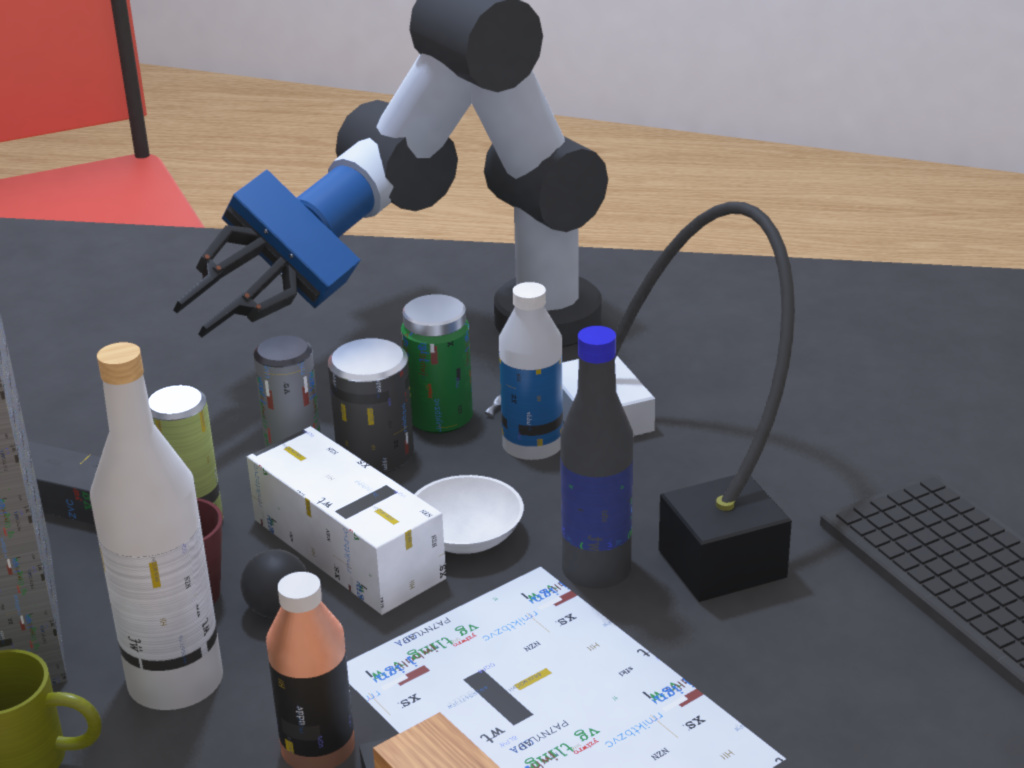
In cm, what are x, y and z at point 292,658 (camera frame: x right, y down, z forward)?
(-15.6, 19.5, 117.2)

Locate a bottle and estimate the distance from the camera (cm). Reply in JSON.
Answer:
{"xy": [152, 548], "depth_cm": 120.9}

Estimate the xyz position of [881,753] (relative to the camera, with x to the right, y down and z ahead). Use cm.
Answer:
(27.5, 27.5, 122.9)

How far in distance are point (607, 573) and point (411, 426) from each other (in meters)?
0.271

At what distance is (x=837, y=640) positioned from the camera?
1339 millimetres

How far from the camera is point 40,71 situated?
116.43 inches

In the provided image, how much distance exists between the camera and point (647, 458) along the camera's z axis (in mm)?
1569

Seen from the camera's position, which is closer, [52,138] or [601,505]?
[601,505]

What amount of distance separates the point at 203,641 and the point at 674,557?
404 millimetres

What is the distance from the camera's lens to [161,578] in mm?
1224

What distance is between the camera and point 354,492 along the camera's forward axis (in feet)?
4.629

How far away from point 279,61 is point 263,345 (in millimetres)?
3305

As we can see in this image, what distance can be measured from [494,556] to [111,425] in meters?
0.397

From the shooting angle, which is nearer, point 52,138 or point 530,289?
point 530,289

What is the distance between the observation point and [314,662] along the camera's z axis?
3.853ft

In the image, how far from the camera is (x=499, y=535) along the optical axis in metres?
1.422

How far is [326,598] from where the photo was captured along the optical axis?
1402 mm

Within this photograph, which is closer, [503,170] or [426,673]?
[426,673]
